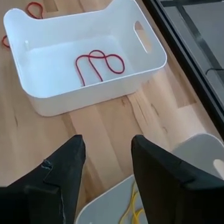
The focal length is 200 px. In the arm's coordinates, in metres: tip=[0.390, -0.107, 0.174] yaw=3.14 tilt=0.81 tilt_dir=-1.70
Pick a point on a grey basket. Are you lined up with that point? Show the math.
Grey basket: pixel (204, 159)
Going straight down, the gripper lands at: (82, 182)
Gap right in the image ≈ 0.156 m
Gap up in the image ≈ 0.027 m
Image right, in the arm's axes = (cos(yaw), sin(yaw)) = (cos(3.14), sin(3.14)) = (-1.000, 0.002)
Image up, in the arm's axes = (-sin(yaw), cos(yaw)) = (-0.002, -1.000)
Move = gap right × image right + gap up × image up = 0.156 × (-1.000, 0.002) + 0.027 × (-0.002, -1.000) = (-0.156, -0.027) m
New position = tip + move = (0.390, -0.107) + (-0.156, -0.027) = (0.234, -0.134) m
Distance to move = √((-0.156)² + (-0.027)²) = 0.158 m
Lined up (within 0.02 m)? 0.158 ≥ 0.02, so no
